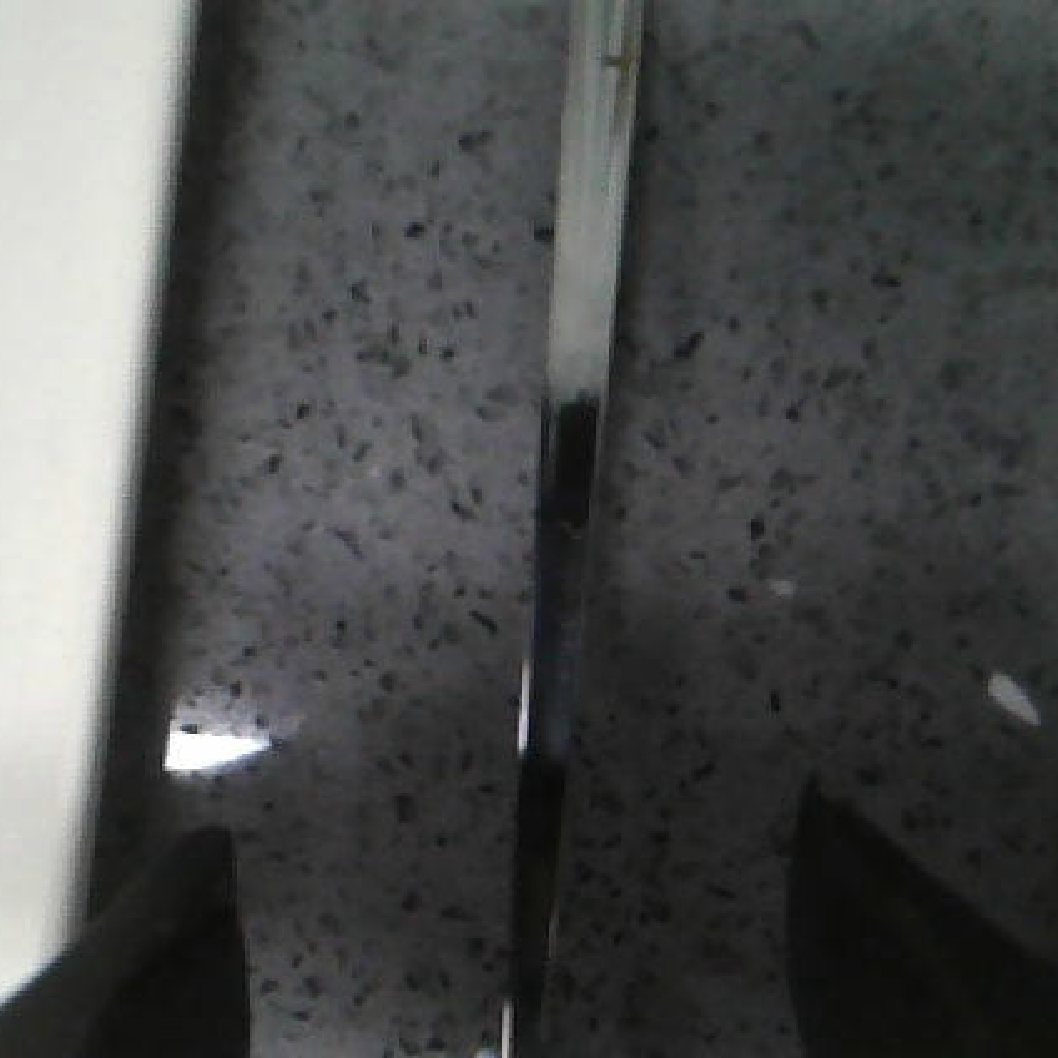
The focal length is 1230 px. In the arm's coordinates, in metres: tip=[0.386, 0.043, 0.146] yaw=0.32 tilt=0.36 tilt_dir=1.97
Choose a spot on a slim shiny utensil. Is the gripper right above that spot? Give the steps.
Slim shiny utensil: pixel (597, 101)
Spot straight below the gripper: (530, 833)
Gap right in the picture ≈ 0.010 m
Gap up in the picture ≈ 0.087 m
Picture right, in the arm's axes = (cos(yaw), sin(yaw)) = (cos(0.32), sin(0.32)) = (0.949, 0.315)
Picture up, in the arm's axes = (-sin(yaw), cos(yaw)) = (-0.315, 0.949)
Move = gap right × picture right + gap up × picture up = 0.010 × (0.949, 0.315) + 0.087 × (-0.315, 0.949) = (-0.018, 0.086) m
Target = tip + move = (0.386, 0.043) + (-0.018, 0.086) = (0.368, 0.129) m
Distance to move = √((-0.018)² + 0.086²) = 0.088 m
Lined up (within 0.02 m)? 0.088 ≥ 0.02, so no
